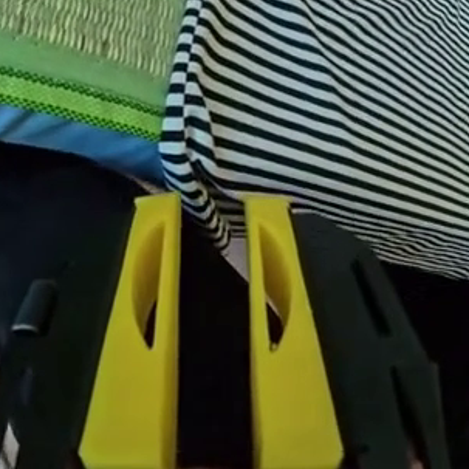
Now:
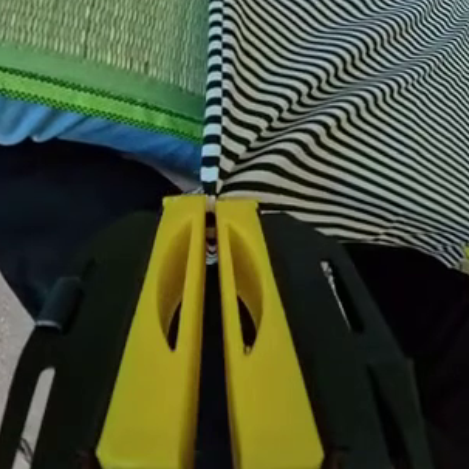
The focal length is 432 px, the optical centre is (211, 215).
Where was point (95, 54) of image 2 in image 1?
[34, 29]
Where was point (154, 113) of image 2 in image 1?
[113, 107]
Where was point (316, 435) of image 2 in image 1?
on the gripper
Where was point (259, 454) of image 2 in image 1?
on the gripper
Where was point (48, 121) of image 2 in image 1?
out of view
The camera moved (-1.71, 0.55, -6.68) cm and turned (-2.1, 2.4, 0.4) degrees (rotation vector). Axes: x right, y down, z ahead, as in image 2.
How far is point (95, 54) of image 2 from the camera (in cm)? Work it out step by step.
In image 1: (34, 29)
Lens distortion: too large to triangulate
Estimated depth ≈ 22.2 cm
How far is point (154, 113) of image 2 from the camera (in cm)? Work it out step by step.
In image 1: (113, 107)
Lens distortion: small
Without the rotation = (113, 107) rotated by (2.1, -2.4, -0.4) degrees = (92, 90)
Parallax in x = 92 - 154 = -62 px
Pixels from centre = 92 - 211 = -119 px
Depth = (focal length × move right - pixels from centre × move ahead) / parallax = (432 × (-1.71) - (-119) × (-6.68)) / (-62) = (-738.72 - 794.92) / (-62) = -1533.64 / (-62) = 24.7 cm
